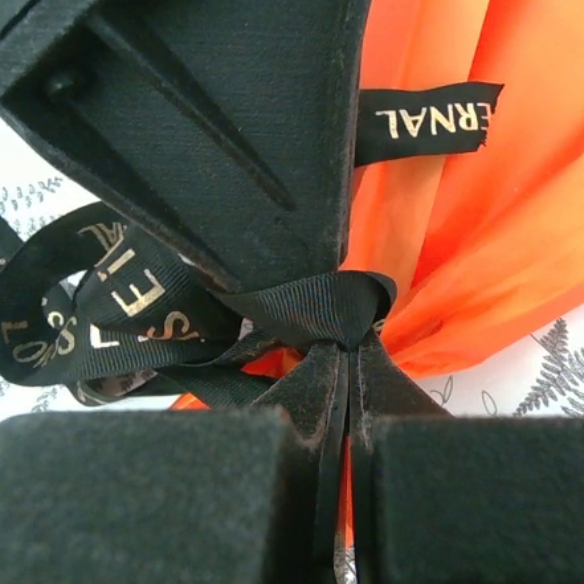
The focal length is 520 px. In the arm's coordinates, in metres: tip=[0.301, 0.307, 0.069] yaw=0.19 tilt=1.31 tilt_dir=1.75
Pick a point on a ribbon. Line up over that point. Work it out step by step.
Ribbon: pixel (317, 307)
Spot straight below the gripper: (351, 331)
Gap right in the picture ≈ -0.009 m
Gap up in the picture ≈ -0.004 m
Picture right, in the arm's axes = (cos(yaw), sin(yaw)) = (cos(0.19), sin(0.19)) = (0.982, 0.189)
Picture up, in the arm's axes = (-sin(yaw), cos(yaw)) = (-0.189, 0.982)
Move = gap right * picture right + gap up * picture up = -0.009 * (0.982, 0.189) + (-0.004) * (-0.189, 0.982) = (-0.008, -0.006) m
Target = tip + move = (0.301, 0.307) + (-0.008, -0.006) = (0.293, 0.301) m
Length of the move = sqrt((-0.008)^2 + (-0.006)^2) = 0.010 m
Already lined up (within 0.02 m)? 0.010 < 0.02, so yes
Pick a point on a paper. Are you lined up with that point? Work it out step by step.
Paper: pixel (567, 147)
Spot straight below the gripper: (351, 331)
Gap right in the picture ≈ 0.079 m
Gap up in the picture ≈ 0.074 m
Picture right, in the arm's axes = (cos(yaw), sin(yaw)) = (cos(0.19), sin(0.19)) = (0.982, 0.189)
Picture up, in the arm's axes = (-sin(yaw), cos(yaw)) = (-0.189, 0.982)
Move = gap right * picture right + gap up * picture up = 0.079 * (0.982, 0.189) + 0.074 * (-0.189, 0.982) = (0.064, 0.088) m
Target = tip + move = (0.301, 0.307) + (0.064, 0.088) = (0.365, 0.395) m
Length of the move = sqrt(0.064^2 + 0.088^2) = 0.109 m
Lined up (within 0.02 m)? 0.109 >= 0.02, so no
